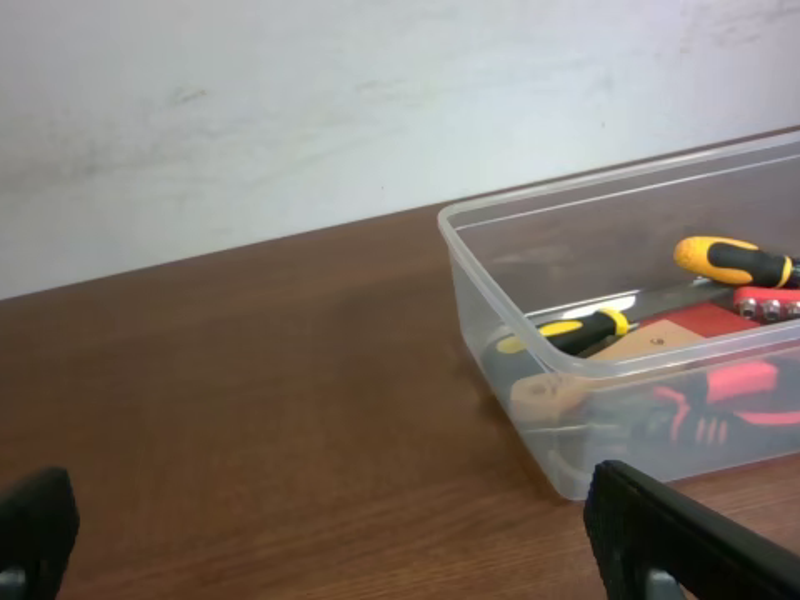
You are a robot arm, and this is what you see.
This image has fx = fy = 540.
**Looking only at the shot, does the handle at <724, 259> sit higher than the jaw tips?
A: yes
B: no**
A

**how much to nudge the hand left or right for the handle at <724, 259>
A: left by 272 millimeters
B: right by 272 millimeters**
B

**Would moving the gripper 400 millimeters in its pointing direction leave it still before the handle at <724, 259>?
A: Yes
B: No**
B

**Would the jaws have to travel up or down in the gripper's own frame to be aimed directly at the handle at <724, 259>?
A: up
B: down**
B

